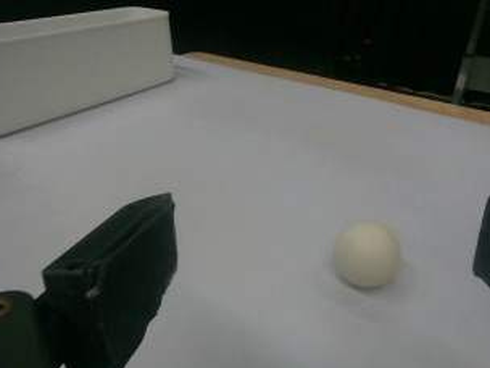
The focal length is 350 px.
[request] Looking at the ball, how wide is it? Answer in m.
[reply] 0.040 m
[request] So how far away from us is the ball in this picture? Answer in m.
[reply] 0.202 m
